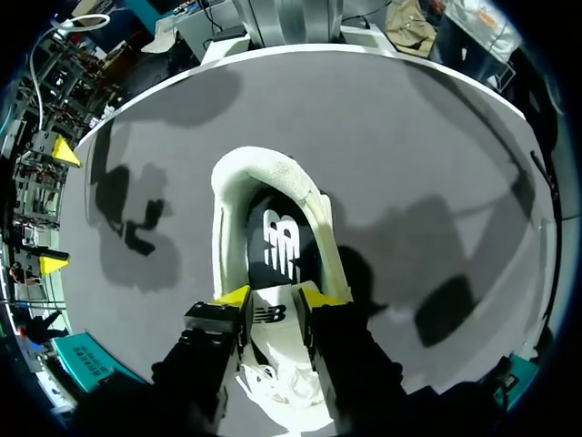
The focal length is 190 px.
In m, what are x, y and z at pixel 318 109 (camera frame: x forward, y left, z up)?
(0.214, -0.043, 0.136)

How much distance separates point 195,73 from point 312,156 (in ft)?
1.008

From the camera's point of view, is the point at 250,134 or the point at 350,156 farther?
the point at 250,134

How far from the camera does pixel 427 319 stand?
0.157 meters

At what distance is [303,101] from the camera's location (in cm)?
21.9

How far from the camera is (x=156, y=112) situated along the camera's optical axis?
0.266 meters

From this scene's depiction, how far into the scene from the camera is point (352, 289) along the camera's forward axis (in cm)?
18.0

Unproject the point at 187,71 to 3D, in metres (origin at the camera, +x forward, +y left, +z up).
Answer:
(0.280, 0.205, 0.310)

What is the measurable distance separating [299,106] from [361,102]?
0.084 m

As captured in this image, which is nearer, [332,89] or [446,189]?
[446,189]

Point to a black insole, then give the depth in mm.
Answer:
(283,240), 141 mm

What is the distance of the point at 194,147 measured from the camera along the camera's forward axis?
0.766ft

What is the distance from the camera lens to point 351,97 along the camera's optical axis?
8.27 inches

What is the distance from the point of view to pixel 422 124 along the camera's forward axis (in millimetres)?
190

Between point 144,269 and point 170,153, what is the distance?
0.580 feet

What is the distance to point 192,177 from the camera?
0.226 metres

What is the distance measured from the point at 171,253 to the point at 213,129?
0.175m

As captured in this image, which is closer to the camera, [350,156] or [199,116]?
[350,156]

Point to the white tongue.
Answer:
[269,315]
